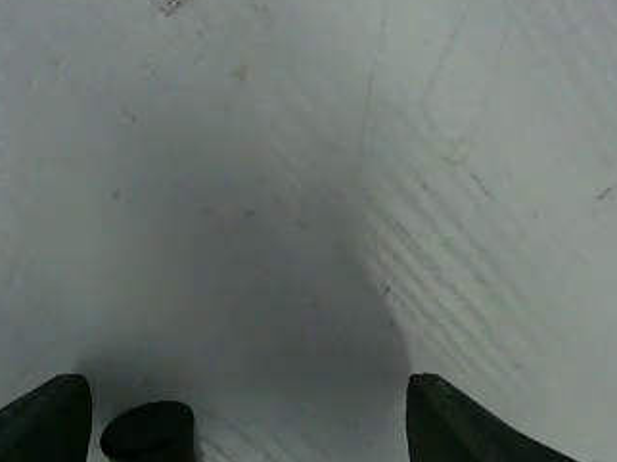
Operator: Tell me the distance from the camera to the spot at pixel (284, 286). (Unit: centimetres)
Robot: 14.5 centimetres
Operator: Checking: how far is the spot at pixel (453, 313) from my camera right now? (Unit: centimetres)
Robot: 15.2 centimetres
Operator: what is distance of the spot at pixel (69, 173) to the camera
(Unit: centimetres)
Robot: 13.6 centimetres
Operator: I want to know how far the spot at pixel (441, 4) is from the camera. (Unit: centimetres)
Robot: 14.0 centimetres
Operator: From this vantage point, how far off is the spot at pixel (338, 14)? (Unit: centimetres)
Robot: 13.8 centimetres
Operator: Estimate the distance that separates the spot at pixel (338, 14) and the spot at pixel (213, 288). (Unit: centimetres)
Robot: 5.5 centimetres
Operator: How far away does the spot at pixel (213, 288) sit from the point where this was shot? (Unit: centimetres)
Robot: 14.4 centimetres
